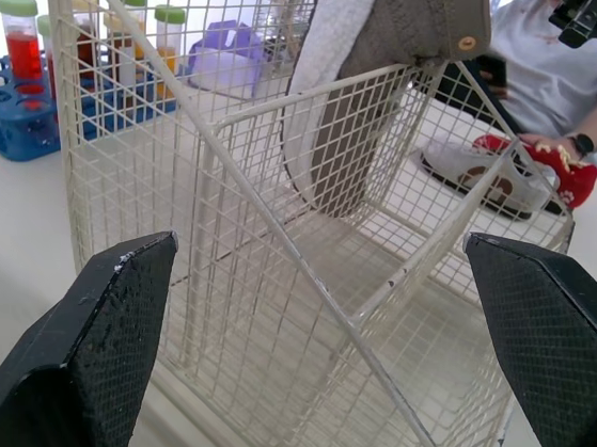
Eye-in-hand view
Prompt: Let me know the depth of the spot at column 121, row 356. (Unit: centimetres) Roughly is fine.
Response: Around 7 cm.

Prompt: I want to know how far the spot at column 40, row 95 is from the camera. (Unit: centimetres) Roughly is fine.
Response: Estimated at 40 cm.

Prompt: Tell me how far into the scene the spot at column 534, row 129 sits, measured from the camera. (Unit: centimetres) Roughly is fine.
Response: The depth is 103 cm.

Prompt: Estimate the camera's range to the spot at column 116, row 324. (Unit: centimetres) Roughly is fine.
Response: 7 cm, roughly.

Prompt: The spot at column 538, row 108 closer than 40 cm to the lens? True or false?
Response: false

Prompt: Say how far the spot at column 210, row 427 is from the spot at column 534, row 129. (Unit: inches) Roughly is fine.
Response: About 42 in apart.

